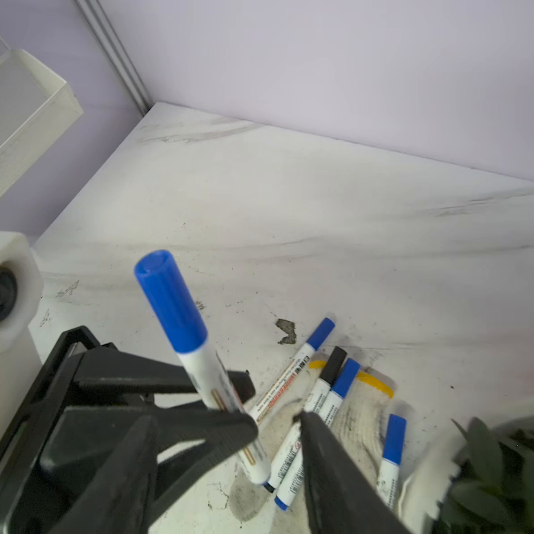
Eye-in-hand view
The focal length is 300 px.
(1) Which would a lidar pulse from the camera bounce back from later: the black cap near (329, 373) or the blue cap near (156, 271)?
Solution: the black cap
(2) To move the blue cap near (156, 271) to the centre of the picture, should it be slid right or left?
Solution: right
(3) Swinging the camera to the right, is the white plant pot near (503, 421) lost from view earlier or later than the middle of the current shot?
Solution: later
